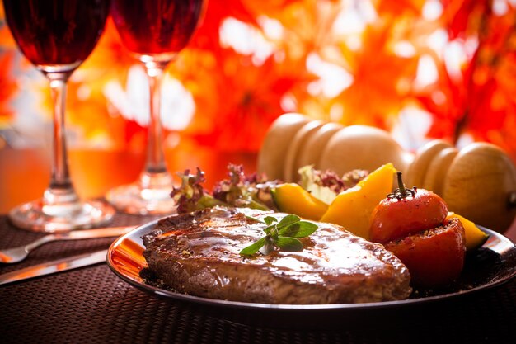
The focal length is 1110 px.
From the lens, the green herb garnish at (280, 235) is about 59.2 cm away.
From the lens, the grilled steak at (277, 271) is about 55.6 cm away.
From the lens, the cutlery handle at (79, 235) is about 78.7 cm away.
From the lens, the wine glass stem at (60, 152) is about 85.5 cm away.
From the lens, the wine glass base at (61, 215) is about 84.5 cm away.
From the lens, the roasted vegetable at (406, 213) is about 63.4 cm away.
